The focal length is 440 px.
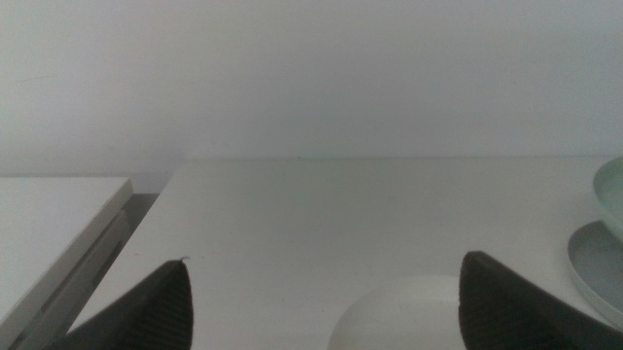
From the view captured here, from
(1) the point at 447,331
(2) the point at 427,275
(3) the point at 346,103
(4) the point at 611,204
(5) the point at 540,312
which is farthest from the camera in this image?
(3) the point at 346,103

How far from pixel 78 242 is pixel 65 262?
3.0 centimetres

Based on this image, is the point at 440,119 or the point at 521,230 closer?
the point at 521,230

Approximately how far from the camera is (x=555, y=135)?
62.3cm

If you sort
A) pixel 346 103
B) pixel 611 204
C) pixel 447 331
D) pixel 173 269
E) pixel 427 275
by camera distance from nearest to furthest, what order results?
pixel 173 269 → pixel 447 331 → pixel 427 275 → pixel 611 204 → pixel 346 103

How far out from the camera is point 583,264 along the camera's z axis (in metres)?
0.416

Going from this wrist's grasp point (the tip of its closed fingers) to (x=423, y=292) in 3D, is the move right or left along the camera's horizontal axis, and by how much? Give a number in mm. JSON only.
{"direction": "right", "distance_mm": 92}

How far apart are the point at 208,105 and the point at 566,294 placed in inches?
18.65

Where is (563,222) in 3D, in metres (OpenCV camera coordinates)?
(0.275, 0.052, 0.484)

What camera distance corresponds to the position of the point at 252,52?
578mm

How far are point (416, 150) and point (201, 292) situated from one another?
375mm

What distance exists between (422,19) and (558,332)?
0.535m

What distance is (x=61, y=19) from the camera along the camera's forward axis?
564 millimetres

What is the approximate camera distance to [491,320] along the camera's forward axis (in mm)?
101

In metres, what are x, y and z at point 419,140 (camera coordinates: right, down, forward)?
(0.154, -0.049, 0.629)

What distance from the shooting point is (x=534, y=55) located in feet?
1.878

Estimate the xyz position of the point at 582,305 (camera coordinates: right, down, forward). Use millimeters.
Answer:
(226, 109, 368)

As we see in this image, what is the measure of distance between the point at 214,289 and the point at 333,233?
0.456ft

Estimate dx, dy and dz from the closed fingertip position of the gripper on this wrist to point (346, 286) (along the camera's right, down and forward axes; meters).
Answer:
(0.028, 0.070, 0.279)

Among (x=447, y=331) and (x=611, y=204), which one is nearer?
(x=447, y=331)

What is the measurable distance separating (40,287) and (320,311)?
269 millimetres

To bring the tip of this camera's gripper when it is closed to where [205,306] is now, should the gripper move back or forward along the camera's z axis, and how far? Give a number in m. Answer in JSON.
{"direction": "forward", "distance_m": 0.260}

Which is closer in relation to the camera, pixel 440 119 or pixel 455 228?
pixel 455 228

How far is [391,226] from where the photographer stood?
48.4cm

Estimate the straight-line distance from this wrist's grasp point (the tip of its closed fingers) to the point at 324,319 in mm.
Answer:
258

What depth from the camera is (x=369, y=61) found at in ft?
1.901

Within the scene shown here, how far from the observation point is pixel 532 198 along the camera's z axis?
53.3cm
